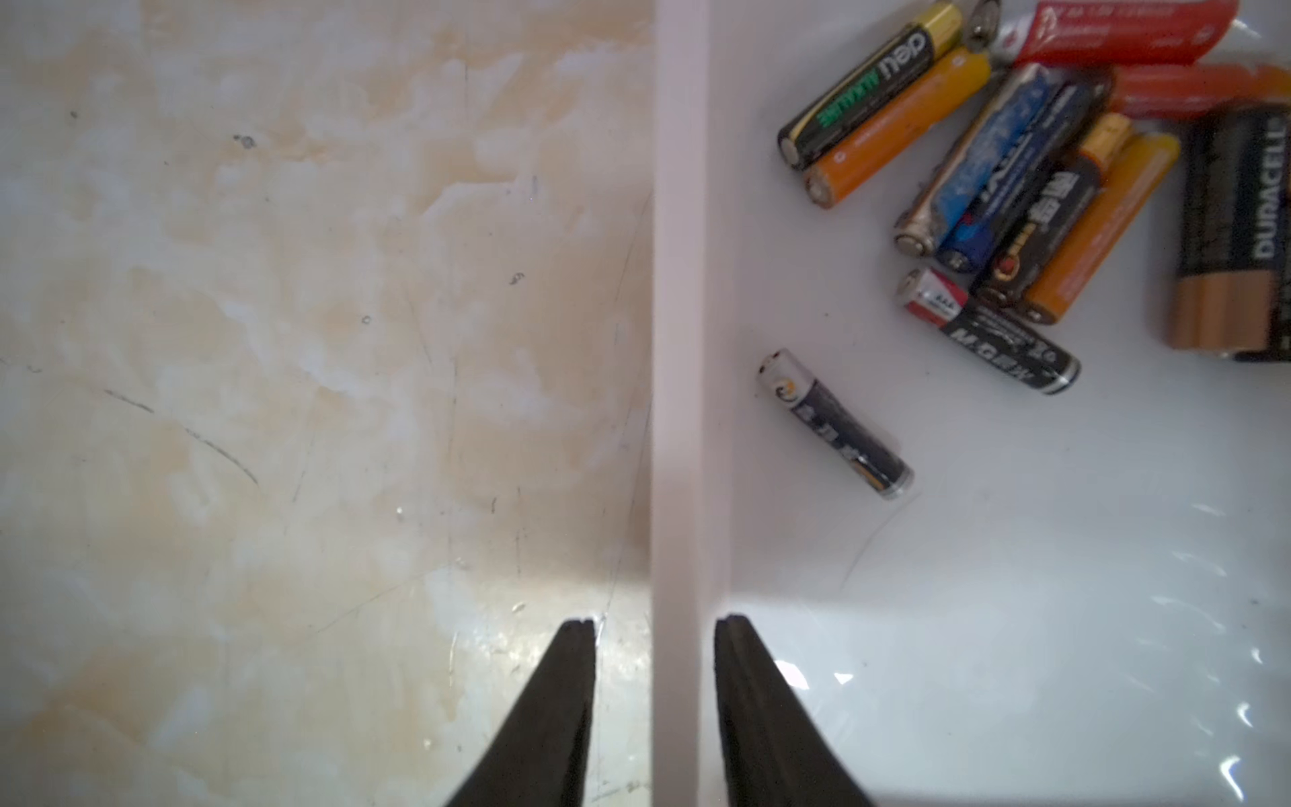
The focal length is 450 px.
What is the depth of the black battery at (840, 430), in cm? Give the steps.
Real size ≈ 4.6 cm
Opposite edges: (766, 358), (904, 491)
Apparent size = √((904 − 766)² + (491 − 358)²) = 192 px
Distance = focal length × real size ÷ apparent size = 450 × 4.6 ÷ 192 = 10.8 cm
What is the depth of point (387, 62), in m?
0.115
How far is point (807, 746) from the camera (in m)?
0.061
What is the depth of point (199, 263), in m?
0.121
